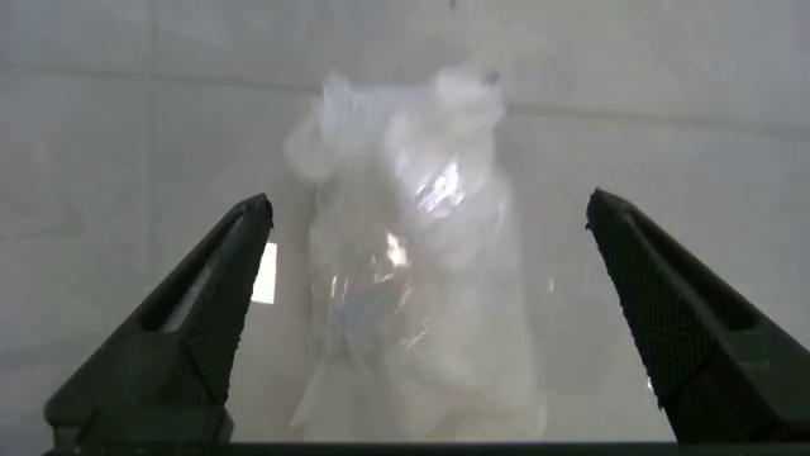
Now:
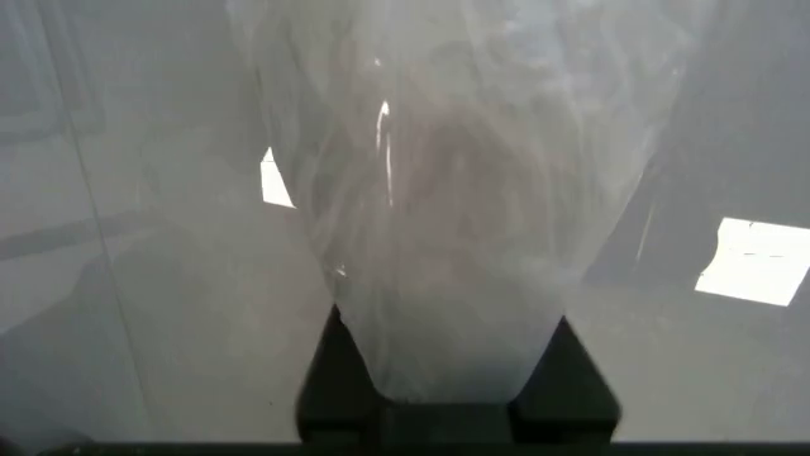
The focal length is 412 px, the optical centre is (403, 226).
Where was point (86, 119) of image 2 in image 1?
hidden
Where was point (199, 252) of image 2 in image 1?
[239, 393]
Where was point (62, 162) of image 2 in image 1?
hidden
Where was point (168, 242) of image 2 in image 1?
hidden
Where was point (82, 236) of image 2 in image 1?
hidden
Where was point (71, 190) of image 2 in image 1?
hidden
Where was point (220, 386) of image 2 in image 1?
out of view
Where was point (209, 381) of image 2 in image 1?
out of view
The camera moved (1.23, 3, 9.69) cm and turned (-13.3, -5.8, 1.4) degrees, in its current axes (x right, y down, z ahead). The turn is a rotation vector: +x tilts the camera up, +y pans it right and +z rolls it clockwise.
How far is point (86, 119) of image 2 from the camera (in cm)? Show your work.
In image 1: hidden, so can't triangulate
Estimated depth ≈ 15.3 cm
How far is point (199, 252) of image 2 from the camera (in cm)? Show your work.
In image 1: (239, 393)
Lens distortion: small
Corrected for the turn = (239, 393) rotated by (13.3, 5.8, -1.4) degrees = (297, 289)
Disparity in x = 297 − 199 = 98 px
Pixels from centre = 297 − 403 = -106 px
Depth = (focal length × move right − pixels from centre × move ahead) ÷ disparity = (412 × 1.23 − (-106) × 9.69) ÷ 98 = (506.76 − (-1027.14)) ÷ 98 = 1533.9 ÷ 98 = 15.7 cm
